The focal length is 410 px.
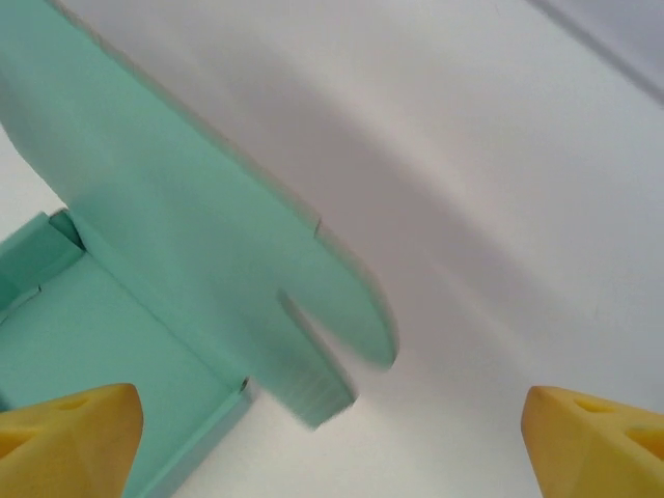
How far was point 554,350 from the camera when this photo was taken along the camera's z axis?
0.844ft

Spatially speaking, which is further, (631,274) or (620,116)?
(620,116)

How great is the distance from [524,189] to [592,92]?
0.13m

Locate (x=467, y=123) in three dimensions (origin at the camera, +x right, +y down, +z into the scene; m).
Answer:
(0.105, -0.098, 0.319)

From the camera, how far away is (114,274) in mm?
249

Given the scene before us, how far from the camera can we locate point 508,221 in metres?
0.29

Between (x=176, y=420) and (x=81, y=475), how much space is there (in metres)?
0.17

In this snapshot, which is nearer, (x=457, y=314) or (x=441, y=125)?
(x=457, y=314)

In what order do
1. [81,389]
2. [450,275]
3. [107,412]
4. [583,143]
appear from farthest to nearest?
1. [583,143]
2. [450,275]
3. [81,389]
4. [107,412]

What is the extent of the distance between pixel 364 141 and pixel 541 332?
18.0cm

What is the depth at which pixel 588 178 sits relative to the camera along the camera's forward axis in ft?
1.01

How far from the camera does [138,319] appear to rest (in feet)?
0.80

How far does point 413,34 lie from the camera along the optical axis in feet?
1.15

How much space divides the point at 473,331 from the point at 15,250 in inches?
10.64

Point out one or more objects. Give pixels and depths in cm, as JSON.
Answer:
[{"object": "box", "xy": [93, 341], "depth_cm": 23.7}]

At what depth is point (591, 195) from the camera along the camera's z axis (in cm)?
30.3

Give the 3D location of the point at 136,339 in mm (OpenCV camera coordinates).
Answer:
(-118, 54, 240)

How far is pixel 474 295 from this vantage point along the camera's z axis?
26.7 centimetres
